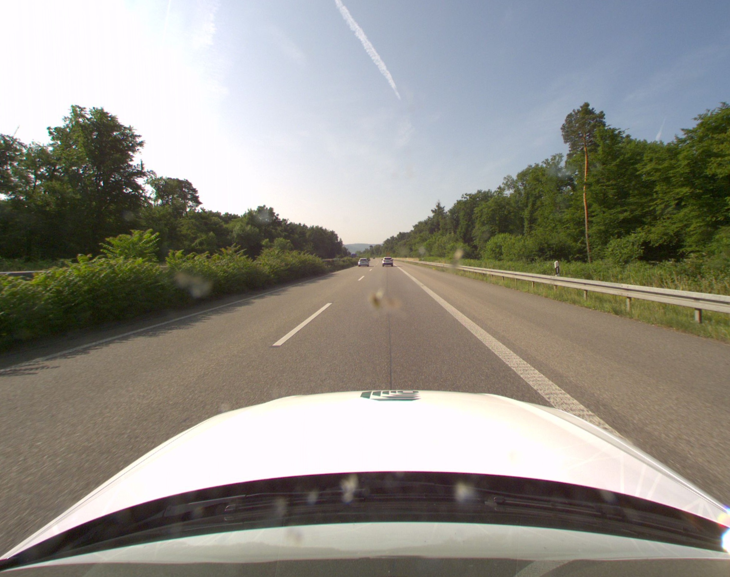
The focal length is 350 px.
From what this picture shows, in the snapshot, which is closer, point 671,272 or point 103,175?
point 671,272

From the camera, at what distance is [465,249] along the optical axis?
75.8 m

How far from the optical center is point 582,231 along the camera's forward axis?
44.8m

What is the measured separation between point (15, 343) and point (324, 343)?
5.34 meters

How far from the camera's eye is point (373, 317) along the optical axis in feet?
30.2

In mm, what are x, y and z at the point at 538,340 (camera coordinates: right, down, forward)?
(3133, 905, 6285)

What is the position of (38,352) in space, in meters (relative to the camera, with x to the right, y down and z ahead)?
(-5.62, 1.06, 6.61)

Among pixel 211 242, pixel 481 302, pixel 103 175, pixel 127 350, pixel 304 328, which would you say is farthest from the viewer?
pixel 211 242

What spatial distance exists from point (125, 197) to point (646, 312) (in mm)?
55650

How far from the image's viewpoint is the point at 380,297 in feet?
44.7

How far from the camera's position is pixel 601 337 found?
20.7 feet

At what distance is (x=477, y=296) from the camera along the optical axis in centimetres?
1338

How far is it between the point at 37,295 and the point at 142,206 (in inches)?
1896

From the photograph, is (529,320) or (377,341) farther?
(529,320)

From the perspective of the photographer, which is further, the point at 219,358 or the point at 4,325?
the point at 4,325

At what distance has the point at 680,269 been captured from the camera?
36.7 feet

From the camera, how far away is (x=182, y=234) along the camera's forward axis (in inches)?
2455

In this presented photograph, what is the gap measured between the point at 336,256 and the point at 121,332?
4549 centimetres

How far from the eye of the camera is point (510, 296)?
1296cm

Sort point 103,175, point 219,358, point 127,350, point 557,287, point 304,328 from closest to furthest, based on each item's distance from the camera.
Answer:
point 219,358 → point 127,350 → point 304,328 → point 557,287 → point 103,175

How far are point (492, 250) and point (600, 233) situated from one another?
12864mm

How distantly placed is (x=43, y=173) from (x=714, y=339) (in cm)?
6458

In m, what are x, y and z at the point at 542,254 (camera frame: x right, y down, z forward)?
(20.02, -3.83, 38.56)
